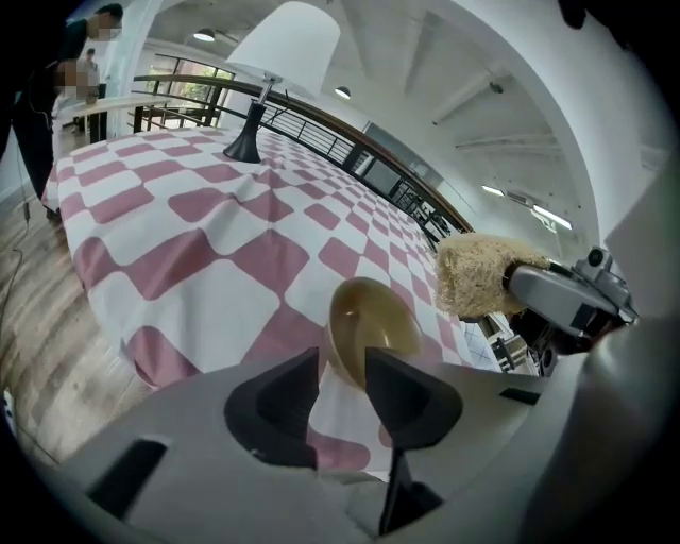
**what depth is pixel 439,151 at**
418.0 cm

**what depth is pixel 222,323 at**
10.8 cm

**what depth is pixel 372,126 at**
429.8 cm

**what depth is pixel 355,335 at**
16.9 cm

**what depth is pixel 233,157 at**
28.4 cm

